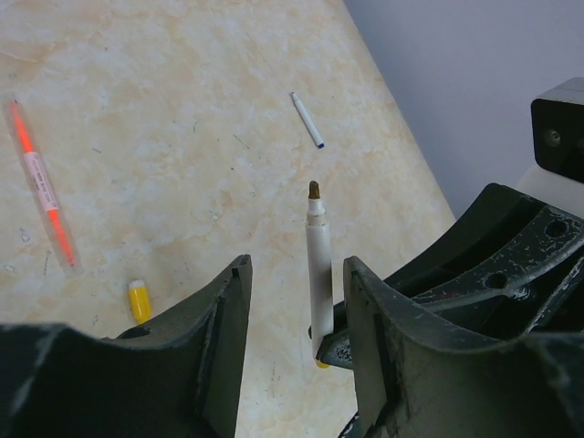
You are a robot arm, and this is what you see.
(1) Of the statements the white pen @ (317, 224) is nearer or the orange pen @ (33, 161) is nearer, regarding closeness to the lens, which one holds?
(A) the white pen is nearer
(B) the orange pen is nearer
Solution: A
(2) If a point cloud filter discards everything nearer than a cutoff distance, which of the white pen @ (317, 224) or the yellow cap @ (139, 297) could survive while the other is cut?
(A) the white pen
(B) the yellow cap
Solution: B
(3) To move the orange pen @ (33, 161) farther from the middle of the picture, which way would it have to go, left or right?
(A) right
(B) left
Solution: B
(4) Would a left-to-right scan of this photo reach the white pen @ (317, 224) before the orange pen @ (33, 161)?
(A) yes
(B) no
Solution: B
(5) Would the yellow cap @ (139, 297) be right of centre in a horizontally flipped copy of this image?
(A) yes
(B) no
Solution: A
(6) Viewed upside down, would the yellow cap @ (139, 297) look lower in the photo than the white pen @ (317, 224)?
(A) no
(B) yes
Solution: A
